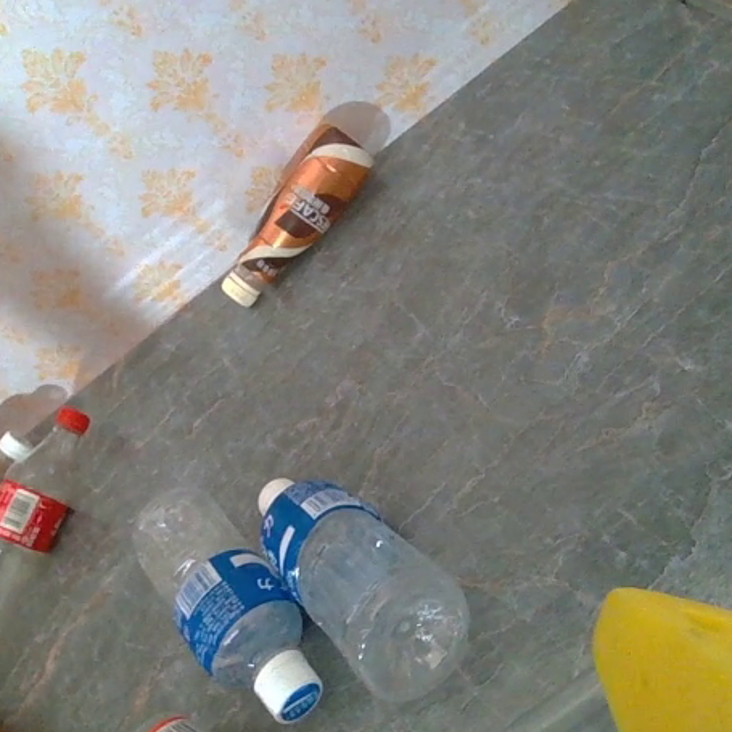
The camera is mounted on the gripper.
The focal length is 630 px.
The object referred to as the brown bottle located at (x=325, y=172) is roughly 164 millimeters long.
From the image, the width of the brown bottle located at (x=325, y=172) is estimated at 49 millimeters.
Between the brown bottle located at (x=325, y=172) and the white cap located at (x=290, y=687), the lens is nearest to the white cap.
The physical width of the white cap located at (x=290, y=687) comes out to 30 millimeters.
